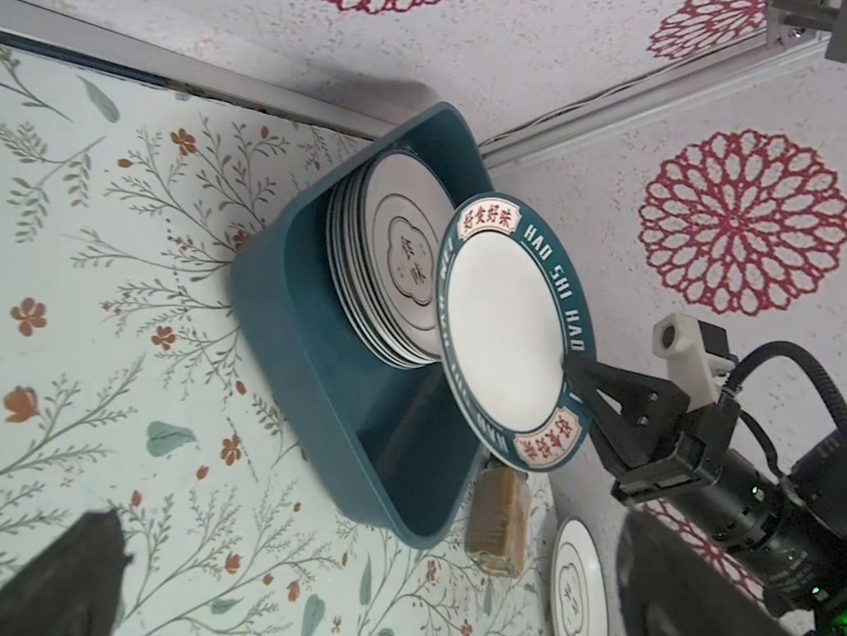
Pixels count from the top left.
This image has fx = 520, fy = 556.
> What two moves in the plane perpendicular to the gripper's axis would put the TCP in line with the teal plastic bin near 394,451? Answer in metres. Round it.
Go 0.03 metres right and 0.26 metres down.
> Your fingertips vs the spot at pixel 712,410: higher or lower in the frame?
In the frame, the fingertips appear lower than the spot at pixel 712,410.
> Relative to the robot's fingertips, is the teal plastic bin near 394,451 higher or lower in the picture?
In the picture, the teal plastic bin near 394,451 appears higher than the robot's fingertips.
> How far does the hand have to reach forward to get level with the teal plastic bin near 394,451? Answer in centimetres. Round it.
Around 26 centimetres forward.
